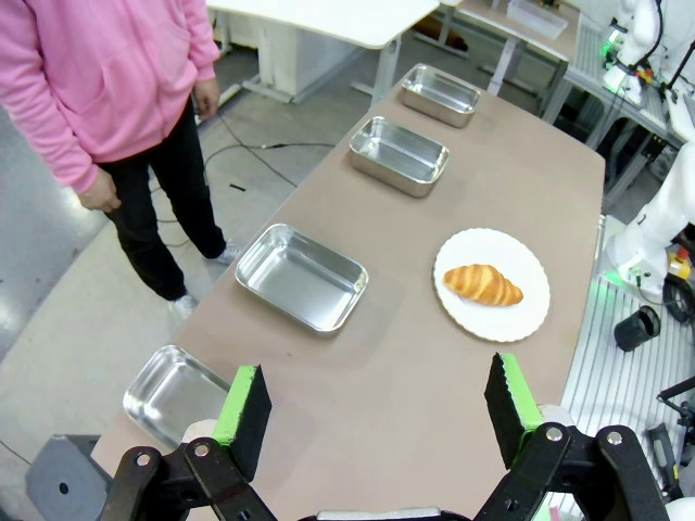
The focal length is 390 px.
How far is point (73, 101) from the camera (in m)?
0.588
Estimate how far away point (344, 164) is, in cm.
78.1
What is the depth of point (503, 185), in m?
0.802
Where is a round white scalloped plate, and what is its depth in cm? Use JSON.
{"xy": [495, 249], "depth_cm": 69.9}
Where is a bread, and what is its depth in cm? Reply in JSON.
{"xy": [479, 282], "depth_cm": 62.5}
